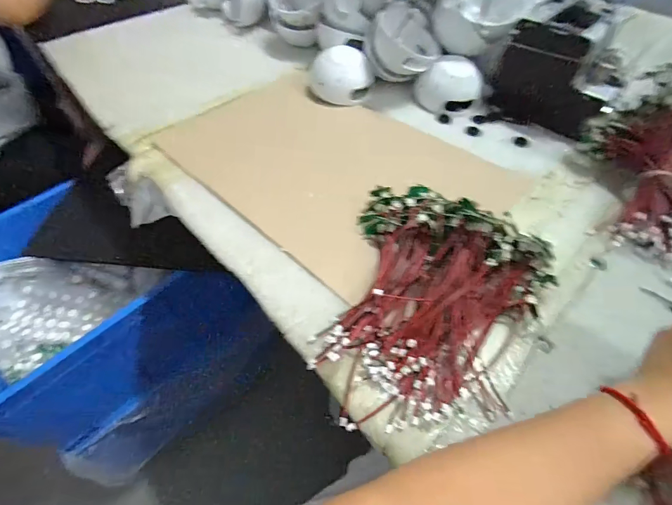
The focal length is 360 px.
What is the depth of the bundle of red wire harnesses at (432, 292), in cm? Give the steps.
Opposite edges: (436, 191), (348, 429)
True span ≈ 26.0 cm
Apparent span = √((436 − 348)² + (429 − 191)²) = 254 px
Distance from the camera = focal length × true span ÷ apparent span = 360 × 26.0 ÷ 254 = 36.9 cm
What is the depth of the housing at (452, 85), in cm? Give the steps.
Opposite edges: (413, 86), (484, 86)
True span ≈ 12.4 cm
Apparent span = 484 − 413 = 71 px
Distance from the camera = focal length × true span ÷ apparent span = 360 × 12.4 ÷ 71 = 62.9 cm
